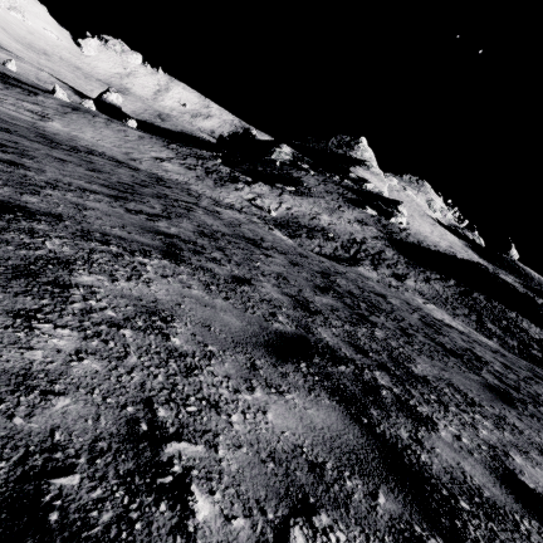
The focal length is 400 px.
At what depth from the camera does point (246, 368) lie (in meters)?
2.55

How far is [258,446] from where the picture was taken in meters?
1.68

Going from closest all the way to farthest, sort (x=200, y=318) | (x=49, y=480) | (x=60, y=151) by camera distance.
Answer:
1. (x=49, y=480)
2. (x=200, y=318)
3. (x=60, y=151)

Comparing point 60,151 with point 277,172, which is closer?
point 60,151

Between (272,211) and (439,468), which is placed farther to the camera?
(272,211)

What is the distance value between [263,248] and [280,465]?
10.9 meters

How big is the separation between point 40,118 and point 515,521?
29551 millimetres

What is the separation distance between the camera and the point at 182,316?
2978mm

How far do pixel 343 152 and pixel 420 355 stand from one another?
3074 inches

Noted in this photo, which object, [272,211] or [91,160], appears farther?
[272,211]

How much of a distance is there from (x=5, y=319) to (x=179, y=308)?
156 centimetres

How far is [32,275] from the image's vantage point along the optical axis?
226 cm

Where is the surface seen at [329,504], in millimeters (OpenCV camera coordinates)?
(224, 913, 1530)

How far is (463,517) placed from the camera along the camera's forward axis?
79.9 inches

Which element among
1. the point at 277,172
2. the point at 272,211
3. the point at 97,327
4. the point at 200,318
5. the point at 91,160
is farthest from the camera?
the point at 277,172

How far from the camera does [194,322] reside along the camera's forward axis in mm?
2966

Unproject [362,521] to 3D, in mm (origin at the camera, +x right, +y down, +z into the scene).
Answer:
(351, 976, 1536)

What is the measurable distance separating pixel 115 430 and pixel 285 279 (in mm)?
7025

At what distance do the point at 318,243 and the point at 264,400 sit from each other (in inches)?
1035

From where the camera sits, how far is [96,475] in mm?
1059

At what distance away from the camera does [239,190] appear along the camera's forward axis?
32.9 metres

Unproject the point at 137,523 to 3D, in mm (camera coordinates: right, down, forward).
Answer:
(-355, 668, 978)

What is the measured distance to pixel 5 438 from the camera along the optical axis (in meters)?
1.02
